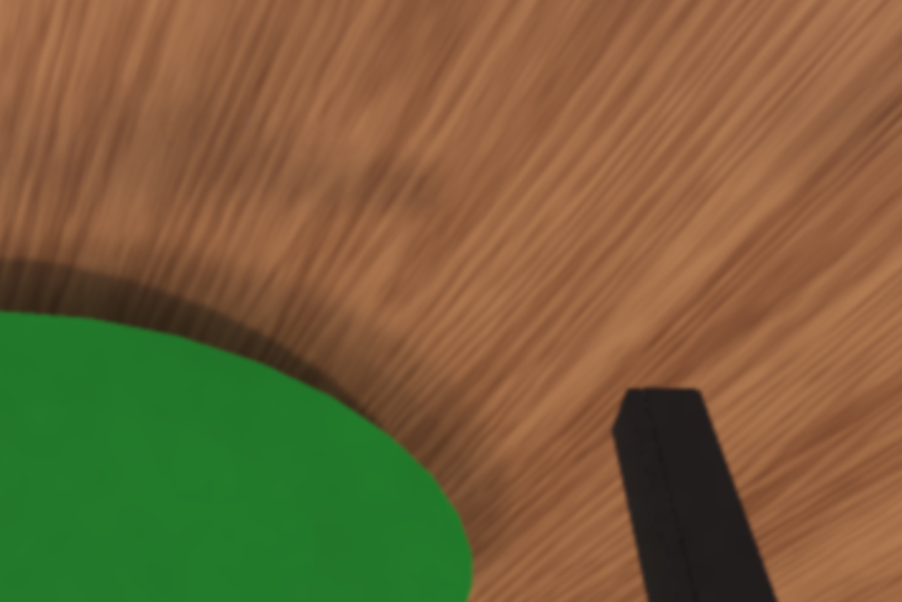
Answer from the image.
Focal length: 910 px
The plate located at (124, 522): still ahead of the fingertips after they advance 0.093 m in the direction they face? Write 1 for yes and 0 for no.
0
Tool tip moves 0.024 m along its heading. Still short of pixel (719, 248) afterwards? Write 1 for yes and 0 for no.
1
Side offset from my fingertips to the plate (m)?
0.054 to the left
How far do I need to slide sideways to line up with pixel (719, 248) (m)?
0.085 to the right
